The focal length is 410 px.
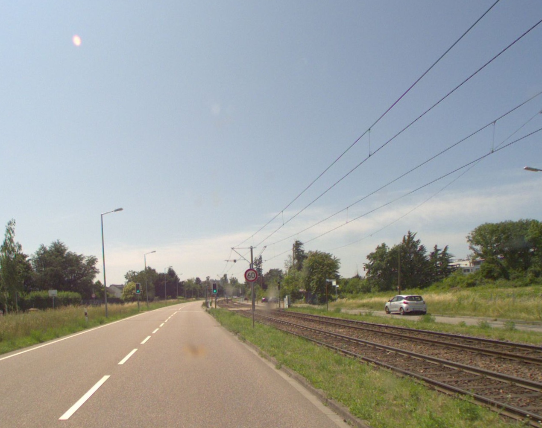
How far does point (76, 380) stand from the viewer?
6706 mm

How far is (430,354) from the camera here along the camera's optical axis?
1184 centimetres

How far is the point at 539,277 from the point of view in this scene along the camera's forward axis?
83548 millimetres

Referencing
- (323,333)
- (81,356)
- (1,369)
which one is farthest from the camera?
(323,333)

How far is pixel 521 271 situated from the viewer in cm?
8832

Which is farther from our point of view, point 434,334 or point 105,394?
point 434,334

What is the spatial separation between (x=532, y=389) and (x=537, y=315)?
1826cm

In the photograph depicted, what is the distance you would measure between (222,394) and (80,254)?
234 ft

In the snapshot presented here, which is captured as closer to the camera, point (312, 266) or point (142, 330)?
point (142, 330)

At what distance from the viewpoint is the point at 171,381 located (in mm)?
6780

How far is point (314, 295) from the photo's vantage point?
6452 cm

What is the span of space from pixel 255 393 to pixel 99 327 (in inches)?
666

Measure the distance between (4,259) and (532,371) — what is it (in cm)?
4867

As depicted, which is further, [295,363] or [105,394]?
[295,363]

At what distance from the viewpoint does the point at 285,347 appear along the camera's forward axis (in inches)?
411

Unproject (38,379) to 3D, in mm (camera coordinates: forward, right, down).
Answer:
(6766, -4382, 3005)

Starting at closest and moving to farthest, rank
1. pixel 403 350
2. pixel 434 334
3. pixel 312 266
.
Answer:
pixel 403 350 → pixel 434 334 → pixel 312 266

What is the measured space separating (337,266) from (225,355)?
179 feet

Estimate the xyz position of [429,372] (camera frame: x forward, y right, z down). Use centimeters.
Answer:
(955, 342, 348)

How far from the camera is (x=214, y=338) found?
14.7 m

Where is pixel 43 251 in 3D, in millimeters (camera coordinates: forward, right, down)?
(66166, -39552, 5774)

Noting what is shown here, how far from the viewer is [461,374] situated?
9350 millimetres

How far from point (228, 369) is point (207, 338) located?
23.4 ft
